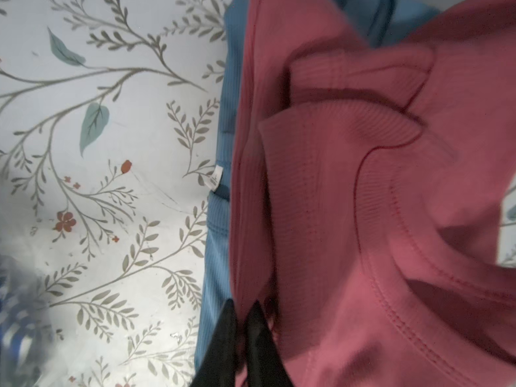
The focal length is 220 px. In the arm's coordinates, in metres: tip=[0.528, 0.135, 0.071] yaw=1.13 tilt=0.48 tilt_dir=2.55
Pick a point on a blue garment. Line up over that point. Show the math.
Blue garment: at (218, 231)
Spot straight below the gripper: (246, 312)
Error right in the image ≈ -0.014 m
Error up in the image ≈ 0.024 m
Image right, in the arm's axes = (cos(yaw), sin(yaw)) = (cos(1.13), sin(1.13)) = (0.427, 0.904)
Image up, in the arm's axes = (-sin(yaw), cos(yaw)) = (-0.904, 0.427)
Move = error right × image right + error up × image up = -0.014 × (0.427, 0.904) + 0.024 × (-0.904, 0.427) = (-0.028, -0.002) m
Goal = tip + move = (0.528, 0.135) + (-0.028, -0.002) = (0.500, 0.133) m
Length of the move = √((-0.028)² + (-0.002)²) = 0.028 m
Lined up to begin with (within 0.02 m)? 0.028 ≥ 0.02, so no
